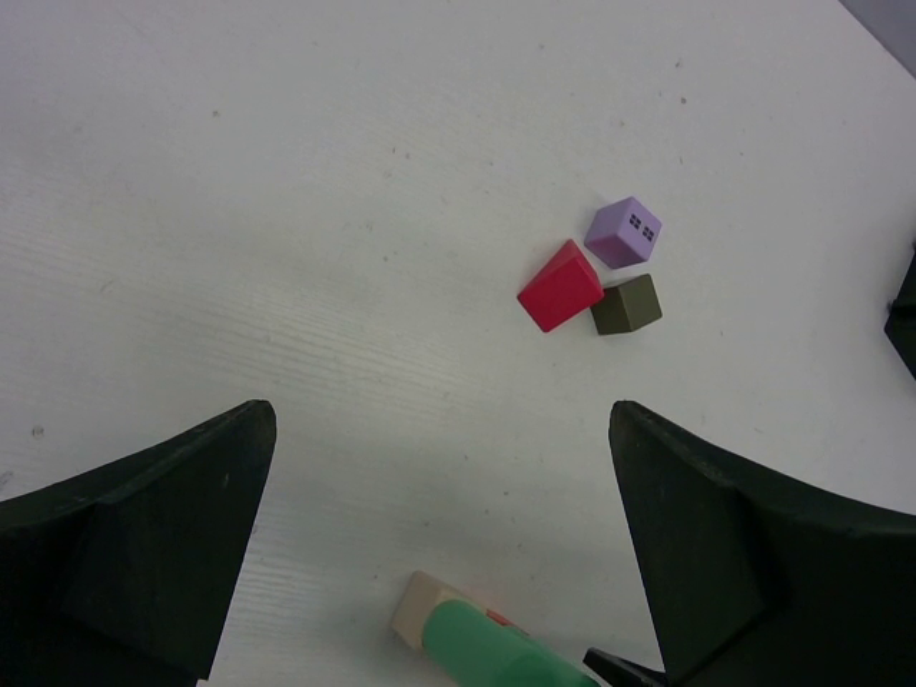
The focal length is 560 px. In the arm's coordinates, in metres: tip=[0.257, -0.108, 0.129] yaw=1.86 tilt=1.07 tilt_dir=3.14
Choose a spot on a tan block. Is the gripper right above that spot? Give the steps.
Tan block: at (427, 593)
Going straight down, the gripper lands at: (318, 437)
Gap right in the picture ≈ 0.051 m
Gap up in the picture ≈ -0.074 m
Picture right, in the arm's axes = (cos(yaw), sin(yaw)) = (cos(1.86), sin(1.86)) = (-0.285, 0.958)
Picture up, in the arm's axes = (-sin(yaw), cos(yaw)) = (-0.958, -0.285)
Move = gap right · picture right + gap up · picture up = 0.051 · (-0.285, 0.958) + (-0.074) · (-0.958, -0.285) = (0.056, 0.070) m
New position = tip + move = (0.257, -0.108) + (0.056, 0.070) = (0.313, -0.038) m
Length of the move = √(0.056² + 0.070²) = 0.090 m
Lined up (within 0.02 m)? 0.090 ≥ 0.02, so no
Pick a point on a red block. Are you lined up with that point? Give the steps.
Red block: at (564, 286)
Going straight down, the gripper lands at: (318, 437)
Gap right in the picture ≈ 0.130 m
Gap up in the picture ≈ 0.083 m
Picture right, in the arm's axes = (cos(yaw), sin(yaw)) = (cos(1.86), sin(1.86)) = (-0.285, 0.958)
Picture up, in the arm's axes = (-sin(yaw), cos(yaw)) = (-0.958, -0.285)
Move = gap right · picture right + gap up · picture up = 0.130 · (-0.285, 0.958) + 0.083 · (-0.958, -0.285) = (-0.117, 0.101) m
New position = tip + move = (0.257, -0.108) + (-0.117, 0.101) = (0.140, -0.007) m
Length of the move = √((-0.117)² + 0.101²) = 0.155 m
Lined up (within 0.02 m)? 0.155 ≥ 0.02, so no
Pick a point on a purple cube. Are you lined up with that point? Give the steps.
Purple cube: at (621, 236)
Going straight down, the gripper lands at: (318, 437)
Gap right in the picture ≈ 0.165 m
Gap up in the picture ≈ 0.116 m
Picture right, in the arm's axes = (cos(yaw), sin(yaw)) = (cos(1.86), sin(1.86)) = (-0.285, 0.958)
Picture up, in the arm's axes = (-sin(yaw), cos(yaw)) = (-0.958, -0.285)
Move = gap right · picture right + gap up · picture up = 0.165 · (-0.285, 0.958) + 0.116 · (-0.958, -0.285) = (-0.158, 0.125) m
New position = tip + move = (0.257, -0.108) + (-0.158, 0.125) = (0.099, 0.017) m
Length of the move = √((-0.158)² + 0.125²) = 0.201 m
Lined up (within 0.02 m)? 0.201 ≥ 0.02, so no
